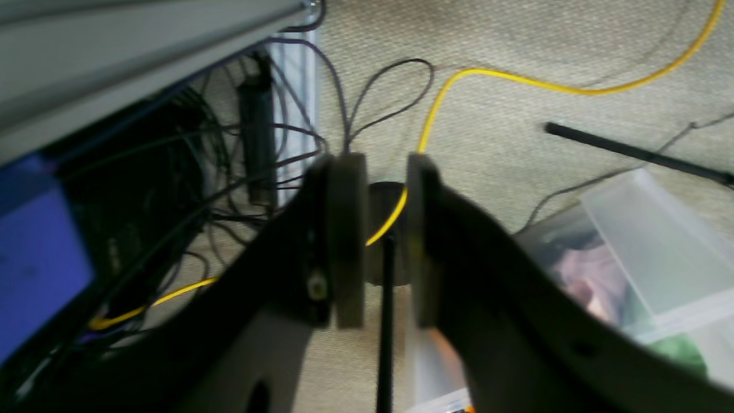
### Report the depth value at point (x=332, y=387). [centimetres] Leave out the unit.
104.8

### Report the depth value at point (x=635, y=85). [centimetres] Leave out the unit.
60.7

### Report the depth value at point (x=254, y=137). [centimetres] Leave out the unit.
65.9

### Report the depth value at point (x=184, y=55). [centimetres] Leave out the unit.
25.4

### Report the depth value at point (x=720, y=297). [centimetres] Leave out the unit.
42.8

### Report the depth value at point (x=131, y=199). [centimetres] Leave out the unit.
54.2

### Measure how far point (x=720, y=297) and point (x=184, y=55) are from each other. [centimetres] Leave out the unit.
55.9

